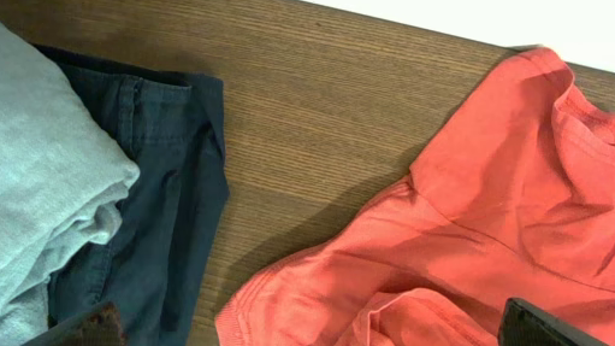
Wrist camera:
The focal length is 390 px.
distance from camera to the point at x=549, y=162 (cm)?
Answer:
28.5
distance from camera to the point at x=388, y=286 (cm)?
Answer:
27.1
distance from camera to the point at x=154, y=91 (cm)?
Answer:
23.9
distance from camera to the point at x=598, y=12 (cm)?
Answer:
30.1
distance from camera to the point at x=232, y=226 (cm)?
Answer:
28.1
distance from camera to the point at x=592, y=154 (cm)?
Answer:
28.1
